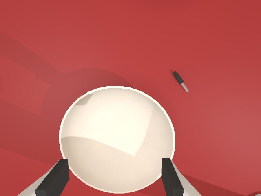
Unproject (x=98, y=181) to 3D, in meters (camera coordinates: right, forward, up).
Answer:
(-0.053, 0.252, -0.139)

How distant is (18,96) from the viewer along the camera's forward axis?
10.33 inches

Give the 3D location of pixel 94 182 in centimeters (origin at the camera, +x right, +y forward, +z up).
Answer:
(-5.8, 24.9, -13.8)

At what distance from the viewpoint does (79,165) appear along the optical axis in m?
0.251

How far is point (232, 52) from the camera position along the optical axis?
23.7cm

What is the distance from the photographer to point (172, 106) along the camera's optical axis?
10.14 inches

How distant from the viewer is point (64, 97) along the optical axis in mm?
260

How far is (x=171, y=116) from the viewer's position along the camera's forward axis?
26.1 centimetres

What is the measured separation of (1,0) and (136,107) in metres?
0.265

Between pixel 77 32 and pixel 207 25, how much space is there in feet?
0.652

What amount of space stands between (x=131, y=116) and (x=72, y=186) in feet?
0.607

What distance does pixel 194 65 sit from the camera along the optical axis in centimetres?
24.3

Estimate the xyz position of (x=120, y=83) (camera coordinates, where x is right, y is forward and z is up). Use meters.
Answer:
(-0.017, 0.252, 0.024)

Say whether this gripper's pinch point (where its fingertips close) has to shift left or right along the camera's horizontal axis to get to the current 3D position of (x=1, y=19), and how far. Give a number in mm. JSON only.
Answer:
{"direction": "left", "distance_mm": 186}

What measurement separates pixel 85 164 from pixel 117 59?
0.600ft

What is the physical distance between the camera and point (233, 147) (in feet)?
0.882

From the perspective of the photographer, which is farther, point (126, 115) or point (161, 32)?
point (126, 115)

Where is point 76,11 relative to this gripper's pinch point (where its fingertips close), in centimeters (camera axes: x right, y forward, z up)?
(-6.8, 8.7, 19.8)

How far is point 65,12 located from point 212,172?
0.368 m

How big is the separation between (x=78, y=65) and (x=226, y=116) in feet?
0.855

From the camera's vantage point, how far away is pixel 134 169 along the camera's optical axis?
0.265 m

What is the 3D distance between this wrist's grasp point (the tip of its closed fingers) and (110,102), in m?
0.122
